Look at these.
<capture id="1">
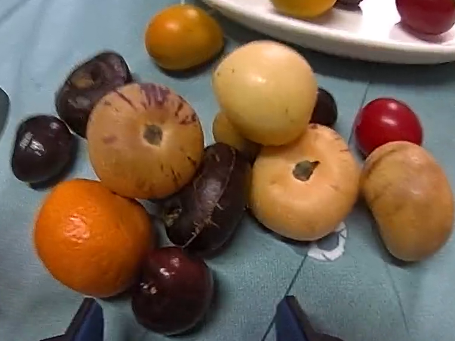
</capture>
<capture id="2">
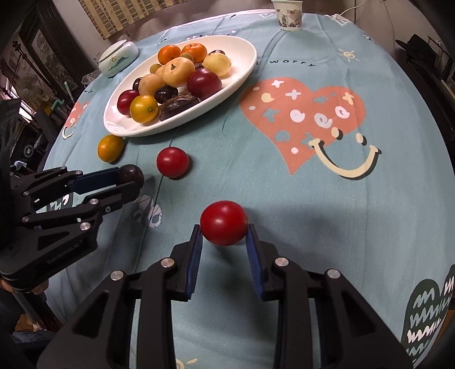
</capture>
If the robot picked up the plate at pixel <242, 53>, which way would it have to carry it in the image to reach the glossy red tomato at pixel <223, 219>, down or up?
Down
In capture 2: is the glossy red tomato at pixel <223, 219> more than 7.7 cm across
No
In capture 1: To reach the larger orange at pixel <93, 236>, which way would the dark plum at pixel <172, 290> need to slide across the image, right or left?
Left
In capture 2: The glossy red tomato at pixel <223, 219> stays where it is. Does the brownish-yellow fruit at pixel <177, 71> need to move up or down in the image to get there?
Down
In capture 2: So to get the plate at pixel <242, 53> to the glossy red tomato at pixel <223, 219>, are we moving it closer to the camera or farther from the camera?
Closer
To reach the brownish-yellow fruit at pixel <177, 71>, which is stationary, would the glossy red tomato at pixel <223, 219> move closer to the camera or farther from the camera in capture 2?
Farther
